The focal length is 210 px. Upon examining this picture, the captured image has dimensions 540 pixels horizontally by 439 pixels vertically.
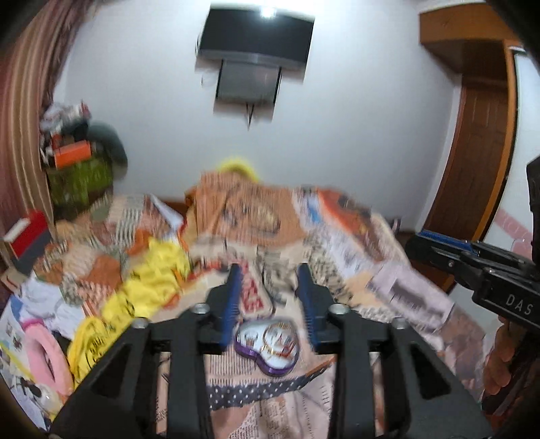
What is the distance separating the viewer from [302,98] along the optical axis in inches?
51.18

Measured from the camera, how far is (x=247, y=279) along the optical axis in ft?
1.343

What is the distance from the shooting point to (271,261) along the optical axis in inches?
20.71

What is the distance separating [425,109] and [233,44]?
1791 mm

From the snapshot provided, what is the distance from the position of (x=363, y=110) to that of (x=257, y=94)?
85.6 centimetres

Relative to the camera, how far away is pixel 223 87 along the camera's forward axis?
1143 millimetres

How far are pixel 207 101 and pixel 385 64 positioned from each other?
1.473 m

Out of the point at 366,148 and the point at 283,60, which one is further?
the point at 366,148

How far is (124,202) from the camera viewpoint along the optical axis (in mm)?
860

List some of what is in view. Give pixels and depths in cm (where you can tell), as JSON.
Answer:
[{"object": "TV", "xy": [256, 37]}, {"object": "yellow cloth", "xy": [152, 287], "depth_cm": 39.4}, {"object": "wooden door", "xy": [479, 152]}, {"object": "printed bedspread", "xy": [354, 256], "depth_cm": 51.5}, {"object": "heart-shaped purple tin", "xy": [270, 347], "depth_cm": 26.7}]

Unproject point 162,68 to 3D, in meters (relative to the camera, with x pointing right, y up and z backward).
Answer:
(-0.775, 1.068, -1.045)

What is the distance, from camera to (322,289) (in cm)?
10.1

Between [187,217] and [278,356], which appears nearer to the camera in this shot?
[278,356]

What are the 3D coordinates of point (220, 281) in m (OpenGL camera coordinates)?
(-0.096, -0.122, -0.377)

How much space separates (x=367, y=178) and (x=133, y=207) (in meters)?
1.766

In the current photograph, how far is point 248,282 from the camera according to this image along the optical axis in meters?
0.401

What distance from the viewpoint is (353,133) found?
1468 millimetres

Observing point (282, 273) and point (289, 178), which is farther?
point (289, 178)
